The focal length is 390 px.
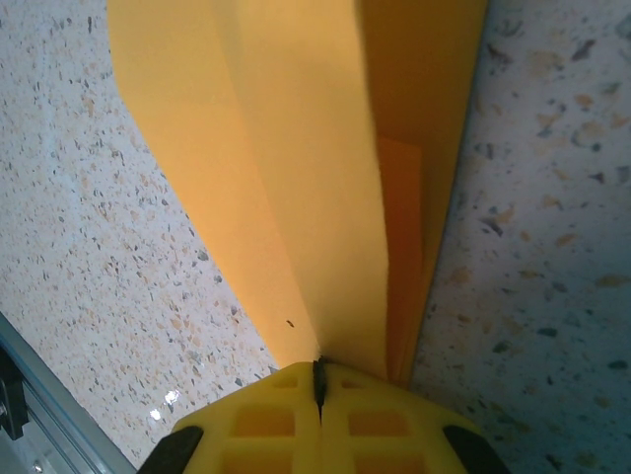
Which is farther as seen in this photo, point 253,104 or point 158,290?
point 158,290

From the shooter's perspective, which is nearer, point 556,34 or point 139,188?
point 556,34

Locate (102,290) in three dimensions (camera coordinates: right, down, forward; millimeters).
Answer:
(-87, 20, 156)

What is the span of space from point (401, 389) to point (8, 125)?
7.69 inches

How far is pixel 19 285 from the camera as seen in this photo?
0.713 feet

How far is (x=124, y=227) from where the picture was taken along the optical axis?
0.132 meters

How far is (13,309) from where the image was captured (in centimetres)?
23.6

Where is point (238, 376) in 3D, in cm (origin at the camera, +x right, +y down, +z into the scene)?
(-2.4, 4.1, 11.6)

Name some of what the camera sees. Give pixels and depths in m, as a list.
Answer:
- layered paper (296, 178): 0.078 m

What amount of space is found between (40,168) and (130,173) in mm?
69

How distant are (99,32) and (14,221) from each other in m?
0.133

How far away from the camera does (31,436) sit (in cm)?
28.7

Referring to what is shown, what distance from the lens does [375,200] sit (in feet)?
0.222

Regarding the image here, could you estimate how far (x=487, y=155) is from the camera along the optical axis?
0.061 meters

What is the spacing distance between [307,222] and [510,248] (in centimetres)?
3.7

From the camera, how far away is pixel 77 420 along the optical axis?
0.721 ft

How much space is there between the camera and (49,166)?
0.508 feet

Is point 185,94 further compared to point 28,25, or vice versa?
point 28,25
